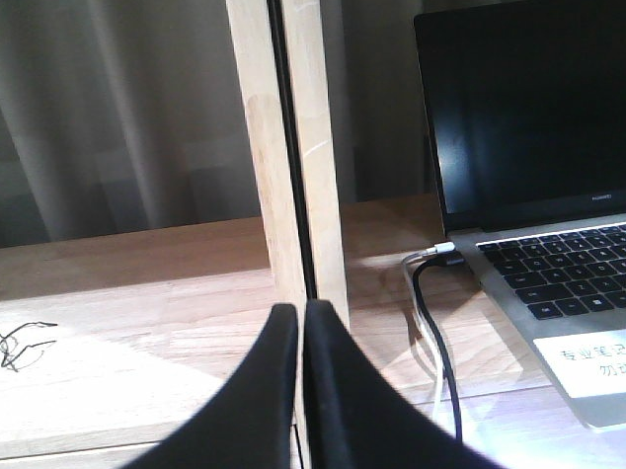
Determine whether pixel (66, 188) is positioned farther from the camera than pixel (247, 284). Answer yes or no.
yes

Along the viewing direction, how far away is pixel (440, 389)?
Pixel (440, 389) sits about 32.9 cm away.

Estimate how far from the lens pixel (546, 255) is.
It's 42.5 cm away.

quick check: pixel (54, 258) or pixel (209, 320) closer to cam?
pixel (209, 320)

